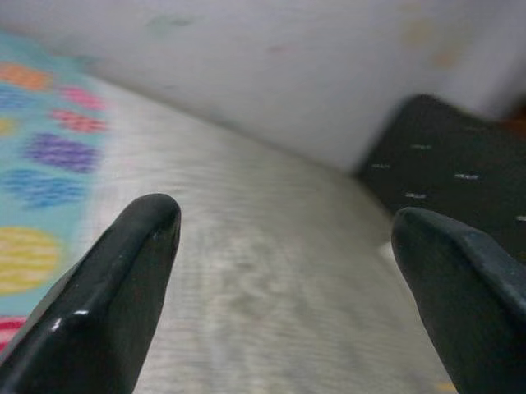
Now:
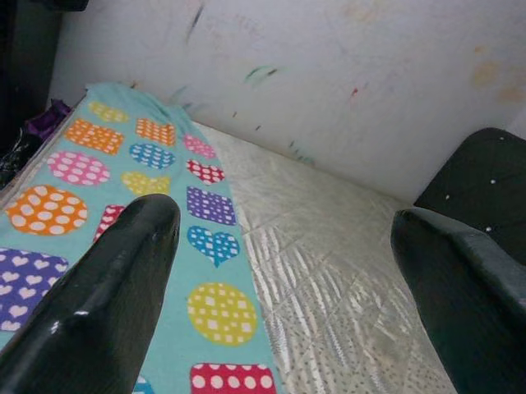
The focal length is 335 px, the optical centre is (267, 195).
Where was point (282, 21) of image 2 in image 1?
out of view
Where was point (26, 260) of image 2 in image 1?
out of view
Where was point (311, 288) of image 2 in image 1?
hidden
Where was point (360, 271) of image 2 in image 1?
[249, 229]
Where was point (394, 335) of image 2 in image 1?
[264, 293]
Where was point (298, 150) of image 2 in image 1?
[218, 113]
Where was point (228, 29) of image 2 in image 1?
out of view
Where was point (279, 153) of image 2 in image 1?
[197, 116]
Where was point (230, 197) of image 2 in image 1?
[100, 147]
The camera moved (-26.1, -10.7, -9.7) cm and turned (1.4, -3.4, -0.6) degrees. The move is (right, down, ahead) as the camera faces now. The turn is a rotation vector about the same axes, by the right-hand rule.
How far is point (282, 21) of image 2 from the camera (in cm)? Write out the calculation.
Same point in image 1: out of view, so can't triangulate
Estimated depth ≈ 124.9 cm
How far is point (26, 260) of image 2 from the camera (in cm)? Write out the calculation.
Same point in image 1: out of view, so can't triangulate
Estimated depth ≈ 49.8 cm
